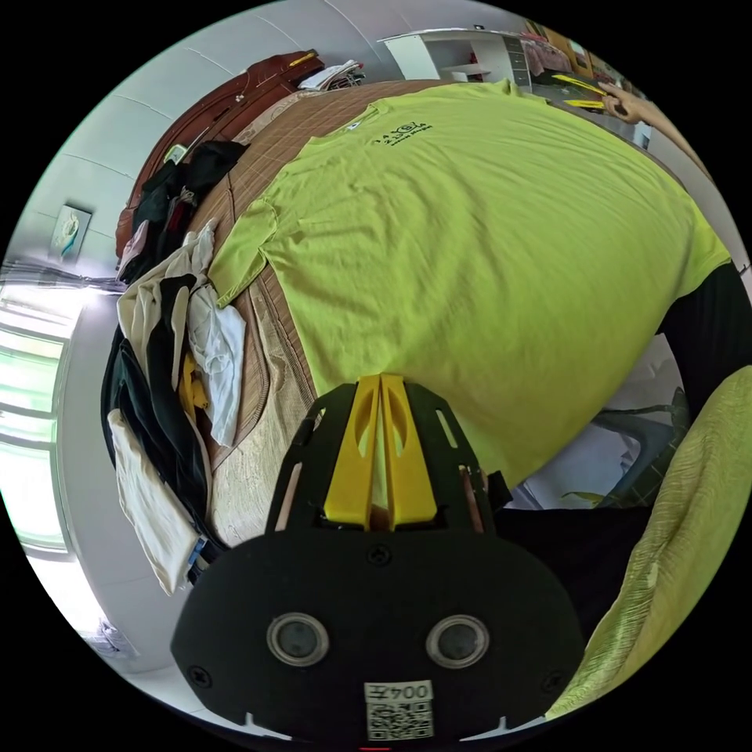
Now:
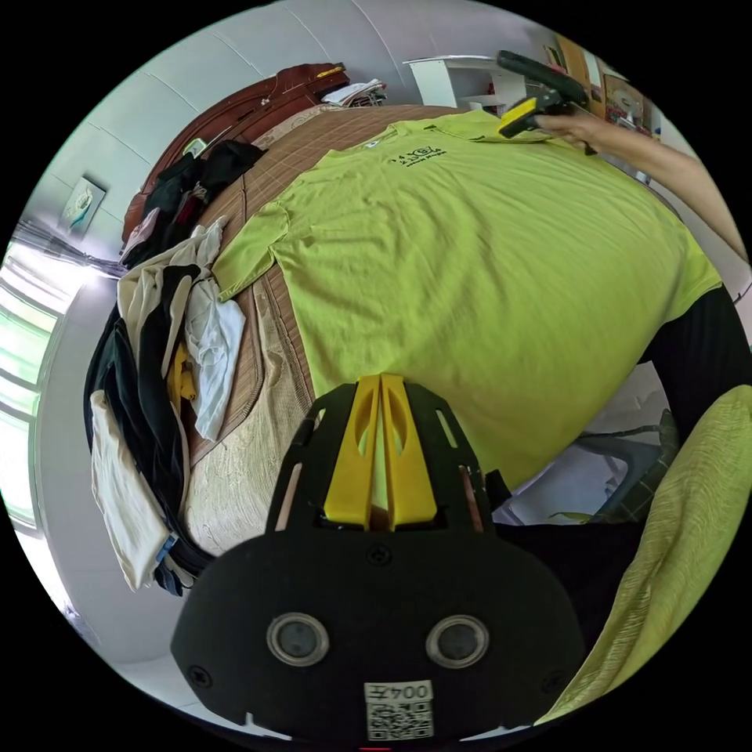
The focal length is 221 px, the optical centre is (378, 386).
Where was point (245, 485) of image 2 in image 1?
[263, 488]
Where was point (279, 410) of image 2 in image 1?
[286, 414]
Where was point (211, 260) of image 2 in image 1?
[206, 265]
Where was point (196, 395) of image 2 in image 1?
[208, 404]
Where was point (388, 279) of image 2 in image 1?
[381, 271]
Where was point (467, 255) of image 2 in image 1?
[461, 238]
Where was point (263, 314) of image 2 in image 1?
[262, 317]
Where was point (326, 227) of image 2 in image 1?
[314, 220]
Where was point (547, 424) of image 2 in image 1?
[551, 419]
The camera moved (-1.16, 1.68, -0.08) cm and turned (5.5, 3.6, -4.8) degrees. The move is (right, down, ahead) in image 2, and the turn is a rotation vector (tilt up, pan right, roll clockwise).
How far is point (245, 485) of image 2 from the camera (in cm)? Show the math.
Same point in image 1: (263, 488)
Lens distortion: too large to triangulate
Depth by eye ≈ 18.1 cm
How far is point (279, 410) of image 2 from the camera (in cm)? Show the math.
Same point in image 1: (286, 414)
Lens distortion: small
With the camera's turn undone = (286, 414) rotated by (-5.5, -3.6, 4.8) degrees = (265, 428)
Parallax in y = 428 − 410 = 18 px
Pixels from centre = 428 − 386 = 42 px
Depth = (focal length × move down − pixels from centre × move ahead) ÷ parallax = (221 × 1.68 − 42 × (-0.08)) ÷ 18 = (371.28 − (-3.36)) ÷ 18 = 374.64 ÷ 18 = 20.8 cm
